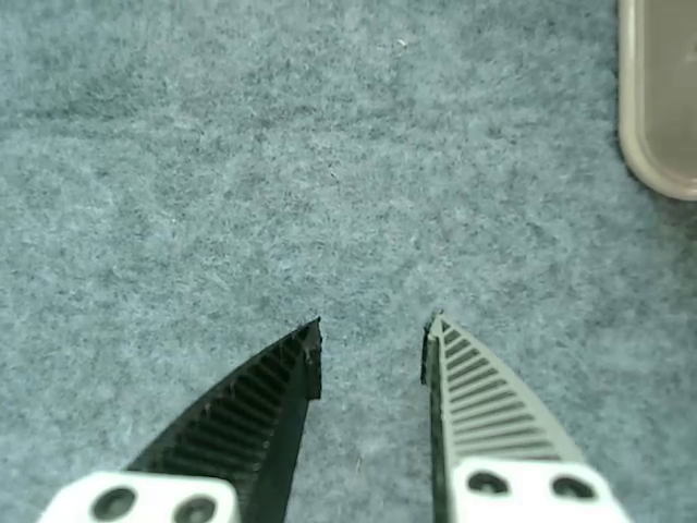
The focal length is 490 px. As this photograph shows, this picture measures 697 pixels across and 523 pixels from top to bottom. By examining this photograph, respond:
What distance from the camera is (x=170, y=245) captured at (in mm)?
140

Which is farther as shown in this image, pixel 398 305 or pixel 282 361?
pixel 398 305

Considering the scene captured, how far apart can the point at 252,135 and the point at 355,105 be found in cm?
3.0

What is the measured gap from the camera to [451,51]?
0.134m

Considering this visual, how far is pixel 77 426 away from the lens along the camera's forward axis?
14.1cm

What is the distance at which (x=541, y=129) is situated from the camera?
0.131m

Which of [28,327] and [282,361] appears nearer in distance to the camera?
[282,361]

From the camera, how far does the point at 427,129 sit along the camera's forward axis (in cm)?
13.4

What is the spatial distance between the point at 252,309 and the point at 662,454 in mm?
112

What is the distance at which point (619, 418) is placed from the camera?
12.6cm

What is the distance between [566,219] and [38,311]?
0.150 metres

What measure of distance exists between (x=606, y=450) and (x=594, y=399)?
13 millimetres

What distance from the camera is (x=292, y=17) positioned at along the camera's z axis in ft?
0.449

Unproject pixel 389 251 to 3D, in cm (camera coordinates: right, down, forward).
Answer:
(1.1, -0.3, 13.3)

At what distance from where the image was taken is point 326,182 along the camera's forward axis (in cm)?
13.6

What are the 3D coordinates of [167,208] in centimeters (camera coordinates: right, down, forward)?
(-5.2, -1.5, 14.1)

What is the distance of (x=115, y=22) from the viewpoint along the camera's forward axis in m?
0.142

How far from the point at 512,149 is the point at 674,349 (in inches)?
2.58

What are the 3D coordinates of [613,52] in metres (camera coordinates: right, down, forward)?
(0.070, -0.055, 0.130)

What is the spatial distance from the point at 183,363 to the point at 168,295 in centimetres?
2.0
